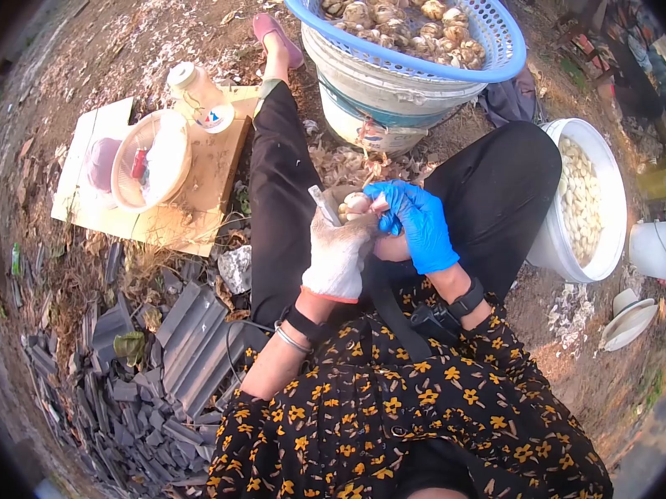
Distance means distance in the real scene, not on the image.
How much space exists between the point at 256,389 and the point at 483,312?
0.314 m

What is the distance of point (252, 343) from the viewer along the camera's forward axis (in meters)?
0.388

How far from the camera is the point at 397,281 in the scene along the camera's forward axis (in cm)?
36.3

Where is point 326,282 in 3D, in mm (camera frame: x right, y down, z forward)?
(-8, 39, 296)

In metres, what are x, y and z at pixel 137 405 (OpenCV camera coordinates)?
(-0.595, 0.464, 0.485)

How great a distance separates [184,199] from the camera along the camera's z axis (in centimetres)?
60.9

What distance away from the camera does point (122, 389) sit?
0.484 m

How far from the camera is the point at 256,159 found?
45.4cm

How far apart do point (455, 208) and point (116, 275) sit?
940mm

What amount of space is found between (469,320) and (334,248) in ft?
0.638

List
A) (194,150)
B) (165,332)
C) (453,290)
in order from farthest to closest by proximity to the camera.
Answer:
(194,150)
(165,332)
(453,290)

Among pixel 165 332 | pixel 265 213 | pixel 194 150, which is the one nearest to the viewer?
pixel 265 213

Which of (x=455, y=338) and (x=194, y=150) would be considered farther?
(x=194, y=150)

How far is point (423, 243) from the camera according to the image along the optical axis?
0.271 meters

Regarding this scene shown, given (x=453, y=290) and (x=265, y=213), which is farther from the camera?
(x=265, y=213)

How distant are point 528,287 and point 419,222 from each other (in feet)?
2.250

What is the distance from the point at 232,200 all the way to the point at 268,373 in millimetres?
468

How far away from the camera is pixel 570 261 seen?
27.5cm

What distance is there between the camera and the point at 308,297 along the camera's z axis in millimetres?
316

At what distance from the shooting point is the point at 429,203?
0.911 feet

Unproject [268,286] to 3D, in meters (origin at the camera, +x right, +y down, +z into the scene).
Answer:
(-0.112, 0.063, 0.426)

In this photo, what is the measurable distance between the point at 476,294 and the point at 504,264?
7.6 centimetres

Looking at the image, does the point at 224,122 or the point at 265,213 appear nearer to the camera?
the point at 265,213
